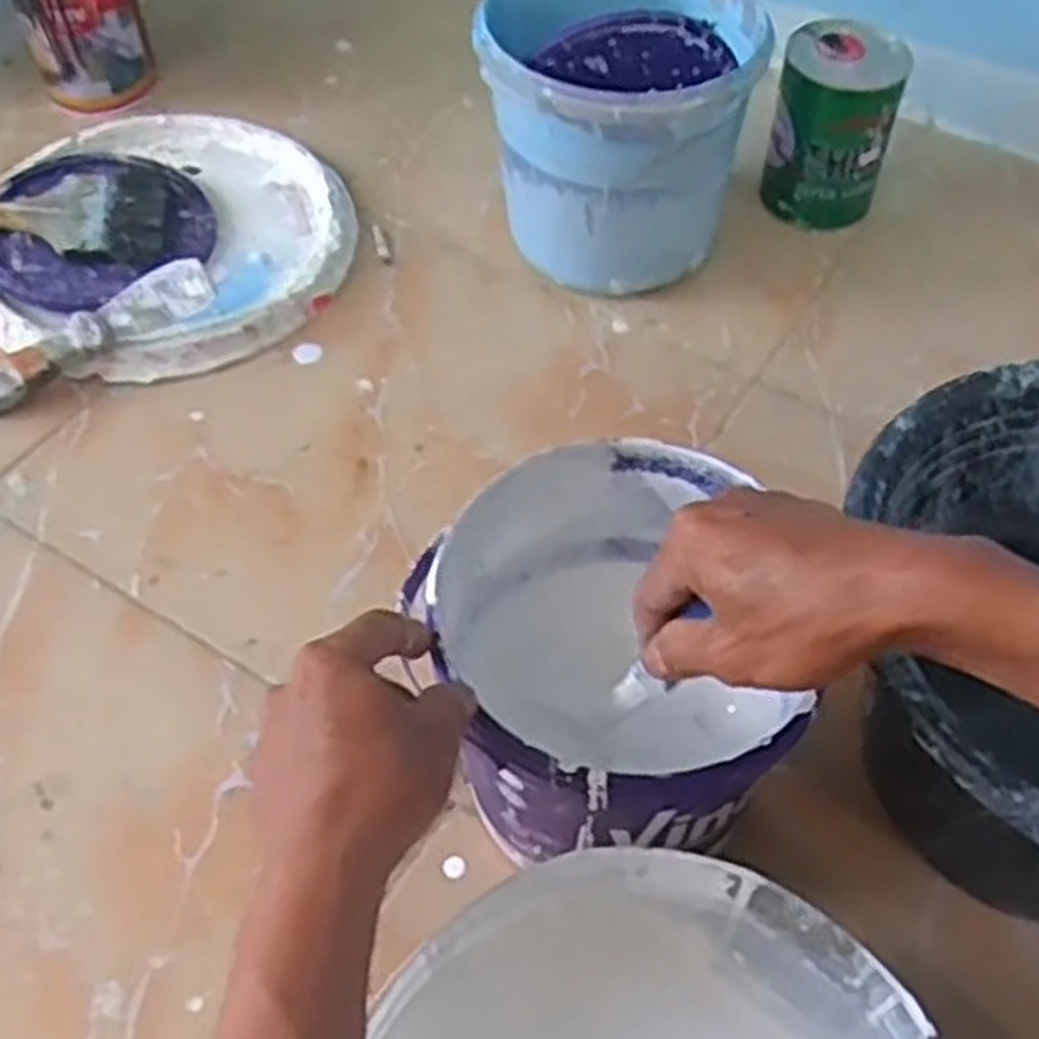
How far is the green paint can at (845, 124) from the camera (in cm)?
94.4
